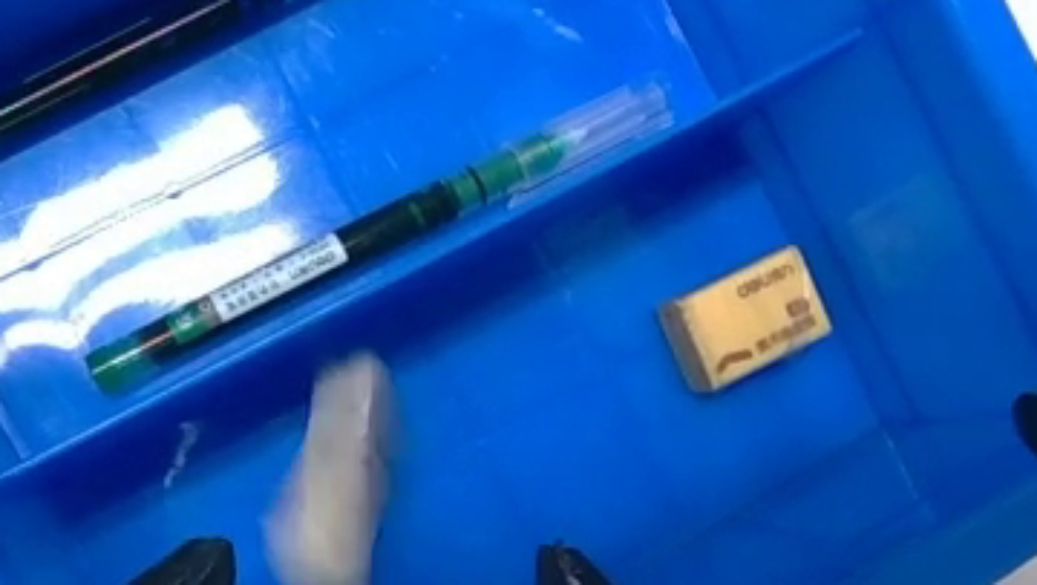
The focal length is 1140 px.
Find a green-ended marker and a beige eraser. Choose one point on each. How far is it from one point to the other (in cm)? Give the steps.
Green-ended marker: at (629, 113), depth: about 25.2 cm
Beige eraser: at (759, 315), depth: about 25.1 cm
Gap in the image plane: about 5.3 cm
Depth gap = 25.2 - 25.1 = 0.1 cm
Total distance = sqrt(gap in the image plane^2 + depth gap^2) = sqrt(5.3^2 + 0.1^2) = 5.3 cm
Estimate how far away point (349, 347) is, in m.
0.25
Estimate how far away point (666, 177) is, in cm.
26.2
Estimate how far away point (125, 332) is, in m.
0.24
